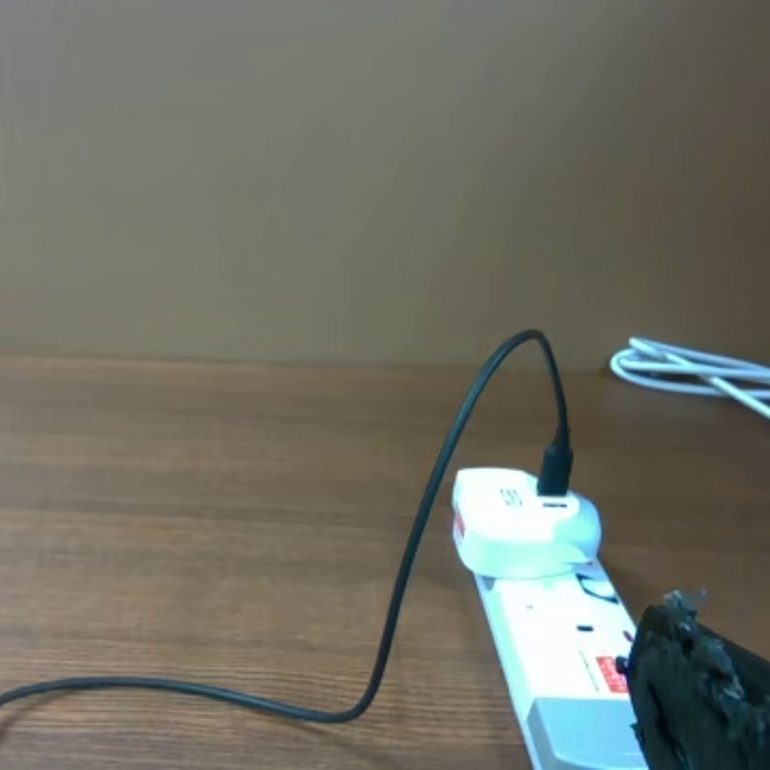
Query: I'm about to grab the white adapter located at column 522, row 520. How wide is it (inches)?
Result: 2.8 in or so.
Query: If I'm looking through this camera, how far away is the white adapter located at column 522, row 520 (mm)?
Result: It's roughly 344 mm from the lens.
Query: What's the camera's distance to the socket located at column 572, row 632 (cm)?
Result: Depth: 31.7 cm.
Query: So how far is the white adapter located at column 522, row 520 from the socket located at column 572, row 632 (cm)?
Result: They're about 5.5 cm apart.
